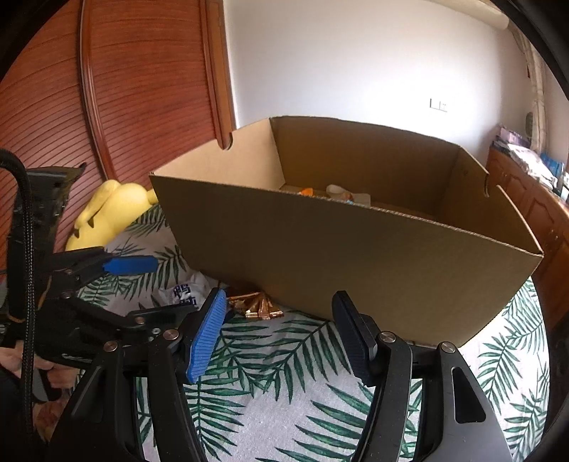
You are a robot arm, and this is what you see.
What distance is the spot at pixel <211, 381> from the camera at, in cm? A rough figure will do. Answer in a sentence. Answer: It's about 14 cm away.
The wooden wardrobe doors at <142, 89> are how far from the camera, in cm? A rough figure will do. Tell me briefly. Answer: Roughly 61 cm.
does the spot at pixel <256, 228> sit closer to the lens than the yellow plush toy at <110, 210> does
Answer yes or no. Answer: Yes.
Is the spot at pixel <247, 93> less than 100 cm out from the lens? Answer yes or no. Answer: No.
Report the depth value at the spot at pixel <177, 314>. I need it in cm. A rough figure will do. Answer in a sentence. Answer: That's 14 cm.
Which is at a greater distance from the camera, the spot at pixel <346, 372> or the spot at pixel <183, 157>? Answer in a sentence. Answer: That's the spot at pixel <183, 157>.
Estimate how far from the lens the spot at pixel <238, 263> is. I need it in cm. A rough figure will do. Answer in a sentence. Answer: I'd estimate 18 cm.
